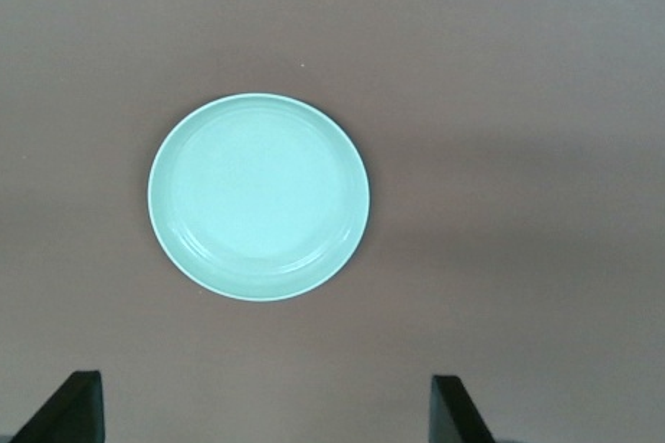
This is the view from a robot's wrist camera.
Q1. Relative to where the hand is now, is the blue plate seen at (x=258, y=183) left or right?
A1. left

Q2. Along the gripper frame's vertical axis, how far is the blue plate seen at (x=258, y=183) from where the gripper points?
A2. 1.9 cm up

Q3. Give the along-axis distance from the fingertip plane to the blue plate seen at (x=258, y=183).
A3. 36.3 cm

